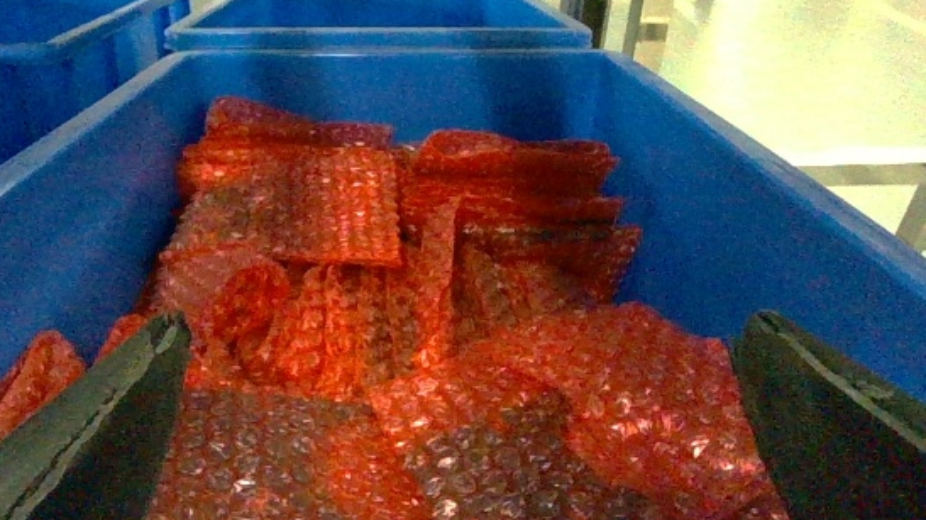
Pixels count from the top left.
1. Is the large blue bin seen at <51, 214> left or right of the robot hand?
Left
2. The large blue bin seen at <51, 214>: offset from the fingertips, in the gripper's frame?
Left by 168 mm, down by 99 mm, forward by 181 mm
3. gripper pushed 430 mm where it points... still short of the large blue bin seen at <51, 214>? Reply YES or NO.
NO
